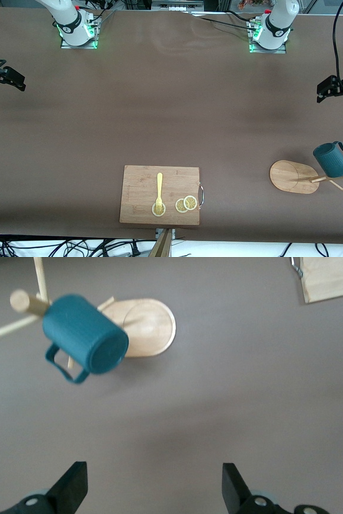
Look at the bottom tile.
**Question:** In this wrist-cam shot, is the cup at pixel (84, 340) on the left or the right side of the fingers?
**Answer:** left

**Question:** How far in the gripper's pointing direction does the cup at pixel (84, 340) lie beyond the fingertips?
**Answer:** about 13.7 cm

